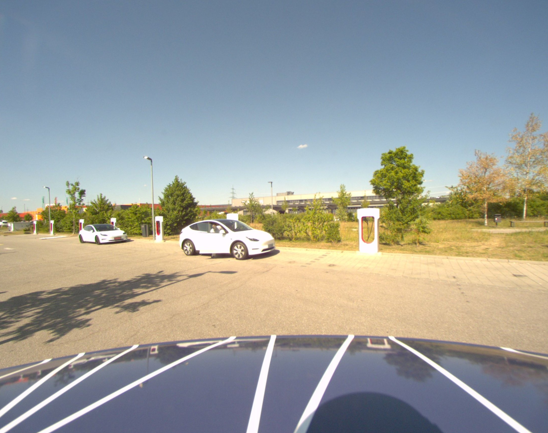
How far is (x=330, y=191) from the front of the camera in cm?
7468

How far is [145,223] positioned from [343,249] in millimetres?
19148

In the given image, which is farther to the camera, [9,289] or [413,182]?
[413,182]

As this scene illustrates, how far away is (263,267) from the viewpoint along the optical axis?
320 inches

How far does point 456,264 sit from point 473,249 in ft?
10.8

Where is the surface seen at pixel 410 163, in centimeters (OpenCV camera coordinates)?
(812, -314, 1369)

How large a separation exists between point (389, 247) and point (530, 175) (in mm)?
19764

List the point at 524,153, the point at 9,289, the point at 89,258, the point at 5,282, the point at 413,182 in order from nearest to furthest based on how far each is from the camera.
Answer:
1. the point at 9,289
2. the point at 5,282
3. the point at 89,258
4. the point at 413,182
5. the point at 524,153

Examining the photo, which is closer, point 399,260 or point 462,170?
point 399,260

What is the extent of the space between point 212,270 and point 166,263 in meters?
2.68

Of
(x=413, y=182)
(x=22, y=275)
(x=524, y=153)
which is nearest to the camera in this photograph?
(x=22, y=275)

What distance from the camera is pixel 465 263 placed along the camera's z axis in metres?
7.40

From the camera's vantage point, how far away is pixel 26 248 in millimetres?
15456

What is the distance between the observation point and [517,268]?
6714 mm

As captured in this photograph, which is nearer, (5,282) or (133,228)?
(5,282)

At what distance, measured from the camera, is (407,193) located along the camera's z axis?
43.4ft

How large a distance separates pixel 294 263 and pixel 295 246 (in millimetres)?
3781

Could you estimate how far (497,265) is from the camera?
7.01 m

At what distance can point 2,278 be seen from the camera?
7.18 meters

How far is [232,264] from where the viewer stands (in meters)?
8.87

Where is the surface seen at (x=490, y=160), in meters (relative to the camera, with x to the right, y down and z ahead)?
(17.41, -4.50, 18.50)

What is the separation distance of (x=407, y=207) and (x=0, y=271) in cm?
1859

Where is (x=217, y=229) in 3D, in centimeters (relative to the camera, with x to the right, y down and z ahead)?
(-257, 58, 1044)
